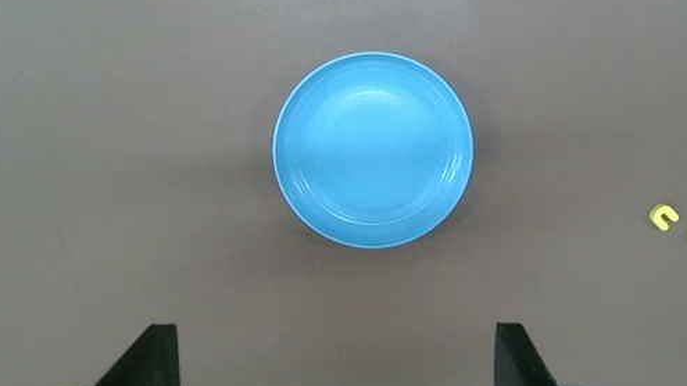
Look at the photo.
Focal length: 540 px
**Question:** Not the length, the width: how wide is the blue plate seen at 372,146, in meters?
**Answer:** About 0.196m

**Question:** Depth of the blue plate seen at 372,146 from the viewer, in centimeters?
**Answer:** About 54.9cm

